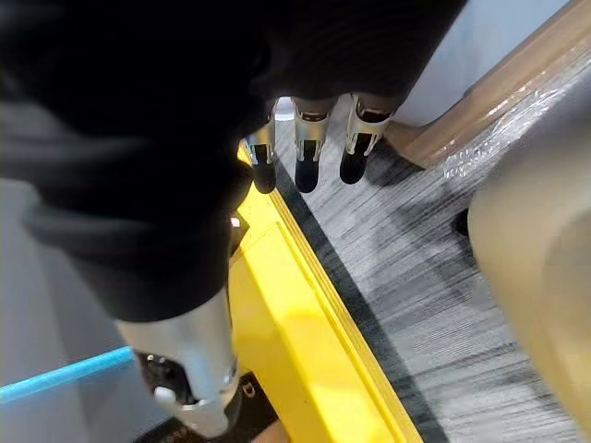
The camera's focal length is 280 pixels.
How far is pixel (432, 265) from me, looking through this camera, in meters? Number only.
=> 0.55
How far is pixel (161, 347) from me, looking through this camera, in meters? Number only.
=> 0.08
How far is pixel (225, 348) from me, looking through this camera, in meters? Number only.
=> 0.09
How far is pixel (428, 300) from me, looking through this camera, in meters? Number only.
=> 0.56
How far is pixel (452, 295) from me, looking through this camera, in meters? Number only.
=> 0.53
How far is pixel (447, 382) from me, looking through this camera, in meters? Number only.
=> 0.53
